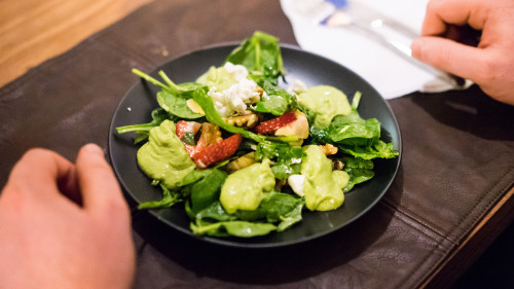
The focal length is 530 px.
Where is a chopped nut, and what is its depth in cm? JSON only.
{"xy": [244, 119], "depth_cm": 41.6}
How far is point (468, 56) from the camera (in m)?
0.470
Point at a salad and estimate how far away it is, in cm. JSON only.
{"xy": [254, 144], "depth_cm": 42.1}
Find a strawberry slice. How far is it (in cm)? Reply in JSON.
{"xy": [216, 151], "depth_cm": 39.7}
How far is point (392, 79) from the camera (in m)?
0.531
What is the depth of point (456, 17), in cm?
49.8
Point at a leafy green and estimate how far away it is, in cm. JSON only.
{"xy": [250, 219], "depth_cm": 37.2}
